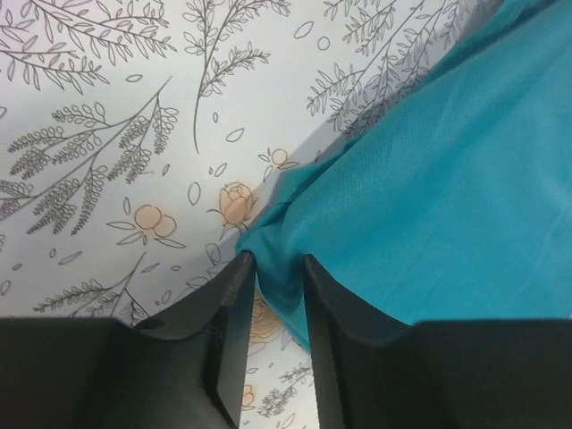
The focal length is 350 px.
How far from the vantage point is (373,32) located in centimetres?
16.8

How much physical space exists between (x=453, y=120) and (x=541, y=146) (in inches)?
3.20

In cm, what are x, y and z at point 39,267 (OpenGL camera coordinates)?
(-9.2, -1.9, -13.3)

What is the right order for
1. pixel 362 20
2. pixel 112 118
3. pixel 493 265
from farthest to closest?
pixel 493 265
pixel 362 20
pixel 112 118

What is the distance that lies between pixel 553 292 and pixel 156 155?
10.65 inches

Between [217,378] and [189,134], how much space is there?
0.339 feet

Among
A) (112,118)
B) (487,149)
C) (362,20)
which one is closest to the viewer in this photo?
(112,118)

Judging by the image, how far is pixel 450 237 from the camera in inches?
7.99

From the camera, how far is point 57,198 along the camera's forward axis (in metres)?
0.130

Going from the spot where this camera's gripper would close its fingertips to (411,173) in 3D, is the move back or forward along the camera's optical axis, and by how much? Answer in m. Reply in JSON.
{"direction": "forward", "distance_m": 0.022}

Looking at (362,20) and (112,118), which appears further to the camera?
(362,20)

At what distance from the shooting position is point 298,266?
16.0 cm

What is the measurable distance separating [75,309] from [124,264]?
0.086 feet

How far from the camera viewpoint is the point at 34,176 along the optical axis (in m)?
0.126

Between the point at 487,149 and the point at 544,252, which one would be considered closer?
the point at 487,149

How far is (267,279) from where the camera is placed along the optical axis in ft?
0.526

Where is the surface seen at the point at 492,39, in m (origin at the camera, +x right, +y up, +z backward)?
(0.118, 0.098, -0.191)

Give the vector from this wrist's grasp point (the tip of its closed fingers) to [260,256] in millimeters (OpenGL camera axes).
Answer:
(-7, 1, -6)

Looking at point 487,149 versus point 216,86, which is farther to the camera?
point 487,149

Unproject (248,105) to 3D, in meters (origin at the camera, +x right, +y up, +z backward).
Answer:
(-0.013, 0.049, -0.152)

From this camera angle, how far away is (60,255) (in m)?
0.135

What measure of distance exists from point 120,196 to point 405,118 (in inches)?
5.12

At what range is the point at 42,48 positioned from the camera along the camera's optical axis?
118mm

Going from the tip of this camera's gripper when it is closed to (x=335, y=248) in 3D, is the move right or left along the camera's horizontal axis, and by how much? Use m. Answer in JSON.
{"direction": "right", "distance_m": 0.028}

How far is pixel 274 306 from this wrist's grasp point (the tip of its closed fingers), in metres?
0.031

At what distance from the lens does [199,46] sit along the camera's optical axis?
0.138m

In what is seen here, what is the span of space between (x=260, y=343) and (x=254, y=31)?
14.9 cm
